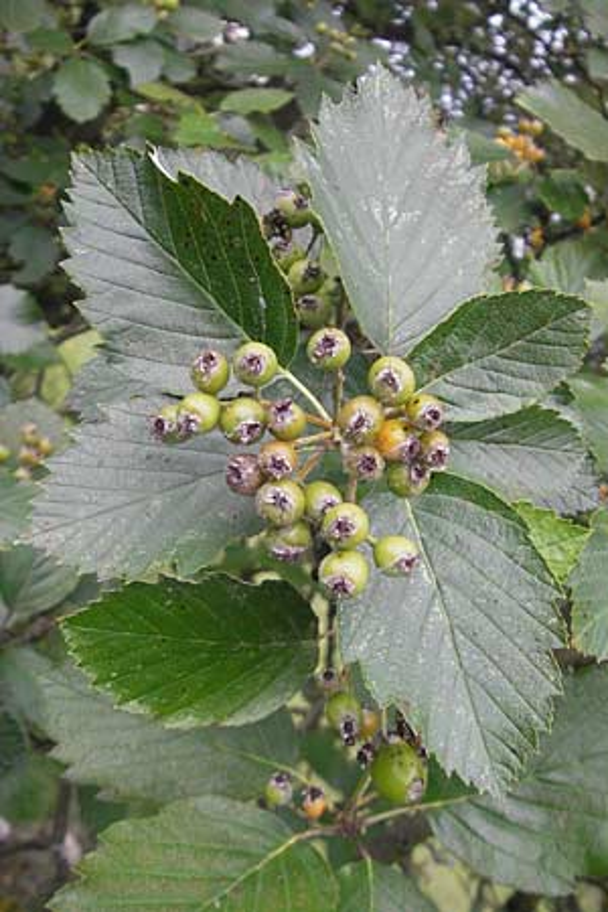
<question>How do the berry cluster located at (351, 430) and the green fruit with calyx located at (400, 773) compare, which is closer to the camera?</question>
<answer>berry cluster</answer>
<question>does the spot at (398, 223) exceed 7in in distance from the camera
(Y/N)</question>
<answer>Y.</answer>
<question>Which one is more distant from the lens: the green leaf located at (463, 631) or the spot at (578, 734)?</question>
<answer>spot at (578, 734)</answer>
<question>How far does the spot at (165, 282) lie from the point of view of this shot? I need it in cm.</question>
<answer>35.6</answer>
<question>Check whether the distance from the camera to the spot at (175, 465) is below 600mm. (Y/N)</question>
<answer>Y.</answer>
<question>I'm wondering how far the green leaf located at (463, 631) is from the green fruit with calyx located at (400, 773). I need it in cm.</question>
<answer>6.8</answer>
